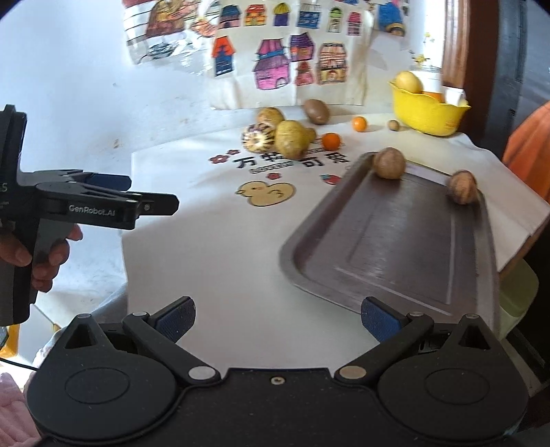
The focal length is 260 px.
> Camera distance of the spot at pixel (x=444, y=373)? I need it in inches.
1.9
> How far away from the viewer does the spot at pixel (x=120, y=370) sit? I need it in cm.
5.0
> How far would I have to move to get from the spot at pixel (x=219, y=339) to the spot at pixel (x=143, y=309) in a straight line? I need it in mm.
77
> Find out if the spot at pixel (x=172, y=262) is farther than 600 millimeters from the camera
no
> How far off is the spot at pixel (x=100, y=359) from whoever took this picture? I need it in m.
0.052
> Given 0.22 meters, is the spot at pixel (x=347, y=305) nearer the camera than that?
yes
